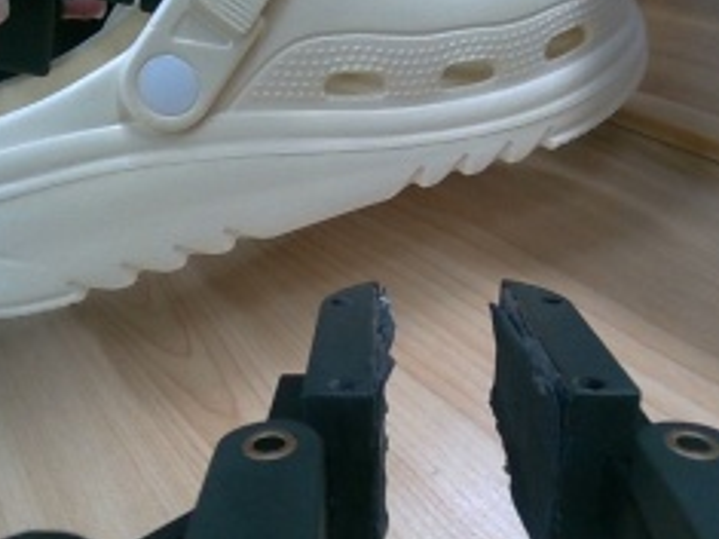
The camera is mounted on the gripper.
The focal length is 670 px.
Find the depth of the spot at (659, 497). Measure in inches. 2.5
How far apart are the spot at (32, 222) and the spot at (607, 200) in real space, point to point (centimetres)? 22.1
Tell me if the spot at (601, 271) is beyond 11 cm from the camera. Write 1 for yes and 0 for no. 1
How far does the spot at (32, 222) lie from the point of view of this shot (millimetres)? 190
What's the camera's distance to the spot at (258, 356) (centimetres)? 25.4
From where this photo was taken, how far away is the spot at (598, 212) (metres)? 0.281
